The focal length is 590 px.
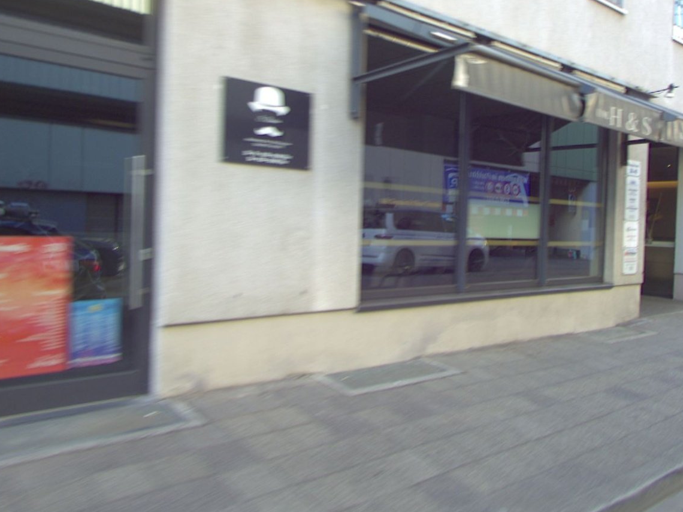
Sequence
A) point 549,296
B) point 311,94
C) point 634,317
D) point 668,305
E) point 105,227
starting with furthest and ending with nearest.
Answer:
1. point 668,305
2. point 634,317
3. point 549,296
4. point 311,94
5. point 105,227

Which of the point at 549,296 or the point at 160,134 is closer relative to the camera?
the point at 160,134

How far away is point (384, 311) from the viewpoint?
17.9ft

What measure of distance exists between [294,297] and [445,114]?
22.8 ft

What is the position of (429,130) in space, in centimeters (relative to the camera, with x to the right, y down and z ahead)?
(157, -214, 1052)

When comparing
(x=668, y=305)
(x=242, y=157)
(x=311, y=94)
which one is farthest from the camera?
(x=668, y=305)

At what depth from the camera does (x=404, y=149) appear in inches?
425

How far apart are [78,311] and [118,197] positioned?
29.8 inches

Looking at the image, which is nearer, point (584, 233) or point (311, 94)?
point (311, 94)

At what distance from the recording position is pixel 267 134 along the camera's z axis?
14.8 feet

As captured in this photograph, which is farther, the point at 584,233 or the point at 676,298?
the point at 676,298

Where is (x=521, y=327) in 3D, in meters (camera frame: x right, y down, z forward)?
(2.04, 0.78, 6.76)

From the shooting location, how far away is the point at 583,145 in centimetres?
894

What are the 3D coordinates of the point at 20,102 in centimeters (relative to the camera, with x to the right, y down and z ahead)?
(-531, -245, 982)

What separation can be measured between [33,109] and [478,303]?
8045 millimetres

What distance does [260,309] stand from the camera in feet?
15.1

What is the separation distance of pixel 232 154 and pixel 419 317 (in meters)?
2.45

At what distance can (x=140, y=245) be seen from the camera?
4116mm

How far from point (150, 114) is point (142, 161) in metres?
0.37

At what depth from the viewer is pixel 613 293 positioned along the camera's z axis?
8093 millimetres

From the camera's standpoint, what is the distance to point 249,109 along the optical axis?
14.5ft

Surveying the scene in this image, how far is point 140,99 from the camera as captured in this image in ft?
13.4

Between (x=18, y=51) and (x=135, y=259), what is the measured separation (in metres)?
1.43
